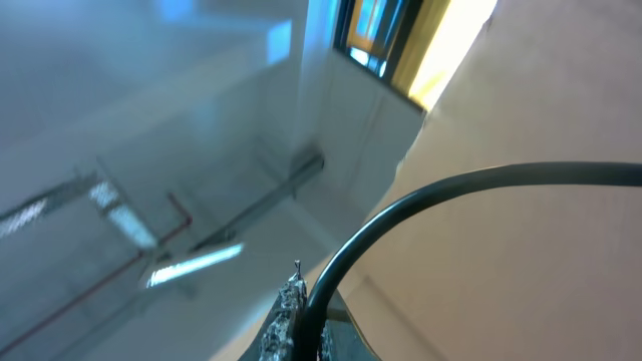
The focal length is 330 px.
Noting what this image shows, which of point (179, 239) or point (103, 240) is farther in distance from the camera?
point (179, 239)

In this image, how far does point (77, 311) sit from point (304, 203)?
2.541 meters

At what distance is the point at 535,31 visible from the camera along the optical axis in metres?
0.369

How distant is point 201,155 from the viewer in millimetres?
2911

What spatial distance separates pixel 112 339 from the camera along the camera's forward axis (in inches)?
125.56

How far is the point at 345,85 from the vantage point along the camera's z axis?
303.2cm

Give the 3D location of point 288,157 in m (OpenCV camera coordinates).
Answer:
(-0.335, -0.232, 3.646)

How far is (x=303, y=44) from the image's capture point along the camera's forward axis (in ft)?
9.031

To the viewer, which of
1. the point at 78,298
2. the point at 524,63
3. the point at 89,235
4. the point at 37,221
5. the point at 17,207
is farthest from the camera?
the point at 78,298

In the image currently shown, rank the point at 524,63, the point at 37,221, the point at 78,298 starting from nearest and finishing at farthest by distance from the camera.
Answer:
1. the point at 524,63
2. the point at 37,221
3. the point at 78,298

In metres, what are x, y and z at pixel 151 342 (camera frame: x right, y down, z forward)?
(-1.655, 1.629, 3.208)

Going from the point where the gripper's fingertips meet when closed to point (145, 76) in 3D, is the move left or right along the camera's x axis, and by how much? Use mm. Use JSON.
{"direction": "left", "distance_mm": 1099}

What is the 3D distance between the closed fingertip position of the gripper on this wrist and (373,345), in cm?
97.1

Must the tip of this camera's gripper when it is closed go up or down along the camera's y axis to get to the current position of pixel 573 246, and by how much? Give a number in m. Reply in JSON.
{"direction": "down", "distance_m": 0.054}

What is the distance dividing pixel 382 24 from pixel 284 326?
8.893 feet

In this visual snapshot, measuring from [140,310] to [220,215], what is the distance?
1.242 metres

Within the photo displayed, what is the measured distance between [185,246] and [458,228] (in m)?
3.364

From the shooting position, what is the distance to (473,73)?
1.442ft

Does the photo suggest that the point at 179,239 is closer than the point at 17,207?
No

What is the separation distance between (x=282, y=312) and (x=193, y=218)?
377.7cm

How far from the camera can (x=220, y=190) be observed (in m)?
3.475

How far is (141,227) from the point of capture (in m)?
2.919

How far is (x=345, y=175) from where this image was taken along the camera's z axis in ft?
12.388

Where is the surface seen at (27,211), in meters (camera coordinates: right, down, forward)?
(-1.915, 0.213, 2.123)

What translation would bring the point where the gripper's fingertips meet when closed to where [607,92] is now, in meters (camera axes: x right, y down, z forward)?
(0.299, -0.124, 0.239)

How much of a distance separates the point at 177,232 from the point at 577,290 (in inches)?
141.03

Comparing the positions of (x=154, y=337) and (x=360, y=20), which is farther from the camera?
(x=154, y=337)
